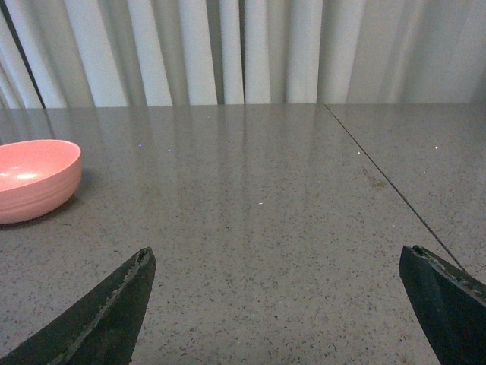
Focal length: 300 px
### Give the lateral move that would center the gripper on the bowl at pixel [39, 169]. In metres, please.
Left: 0.271 metres.

### Does the TCP fall short of the bowl after 0.49 metres along its heading?
No.

